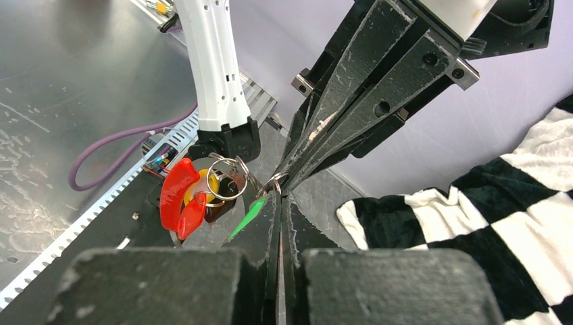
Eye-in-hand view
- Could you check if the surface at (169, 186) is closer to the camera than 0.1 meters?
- no
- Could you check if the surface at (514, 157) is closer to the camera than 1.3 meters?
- yes
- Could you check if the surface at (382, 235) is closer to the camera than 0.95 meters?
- yes
